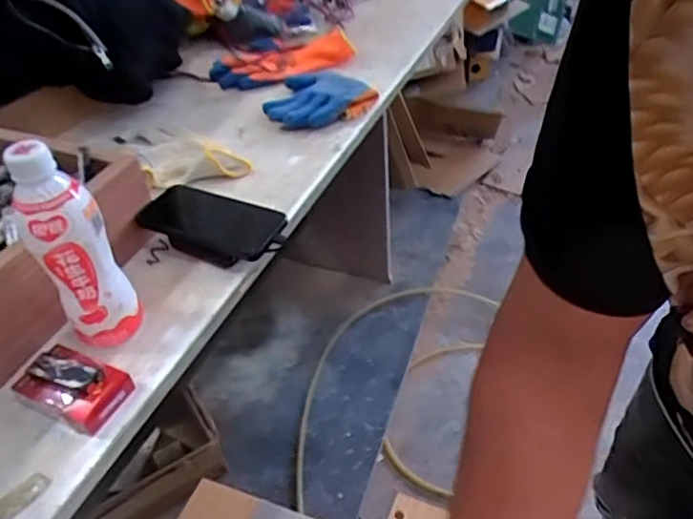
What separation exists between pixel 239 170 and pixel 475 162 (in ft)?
6.160

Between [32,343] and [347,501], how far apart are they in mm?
848

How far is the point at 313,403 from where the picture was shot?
141.9cm

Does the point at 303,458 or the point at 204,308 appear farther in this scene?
the point at 303,458

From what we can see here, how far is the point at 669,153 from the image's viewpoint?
10.17 inches

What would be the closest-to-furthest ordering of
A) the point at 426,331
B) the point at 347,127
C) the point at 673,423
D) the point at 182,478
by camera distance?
the point at 673,423 → the point at 347,127 → the point at 182,478 → the point at 426,331

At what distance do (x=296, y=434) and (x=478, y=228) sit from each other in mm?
909

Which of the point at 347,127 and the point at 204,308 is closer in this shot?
the point at 204,308

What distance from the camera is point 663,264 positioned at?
30.4 centimetres

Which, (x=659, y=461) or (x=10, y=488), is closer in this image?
(x=10, y=488)

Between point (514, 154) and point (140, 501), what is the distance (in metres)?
1.789

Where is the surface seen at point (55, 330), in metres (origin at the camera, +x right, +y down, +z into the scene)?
(-0.288, 0.070, 0.582)

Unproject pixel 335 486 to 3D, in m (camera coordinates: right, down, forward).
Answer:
(-0.023, 0.483, 1.250)

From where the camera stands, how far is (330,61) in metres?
0.982

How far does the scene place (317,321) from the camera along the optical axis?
5.225 ft

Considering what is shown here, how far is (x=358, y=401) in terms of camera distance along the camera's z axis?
140.0 centimetres

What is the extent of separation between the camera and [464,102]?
2.338 m

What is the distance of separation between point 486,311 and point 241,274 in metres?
1.127

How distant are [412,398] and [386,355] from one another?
0.428 ft

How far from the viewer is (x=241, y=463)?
50.82 inches

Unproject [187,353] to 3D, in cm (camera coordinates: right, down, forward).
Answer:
(-15.1, 8.9, 55.7)

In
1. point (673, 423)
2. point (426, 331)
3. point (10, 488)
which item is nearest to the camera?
point (10, 488)

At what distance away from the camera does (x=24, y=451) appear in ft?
1.598
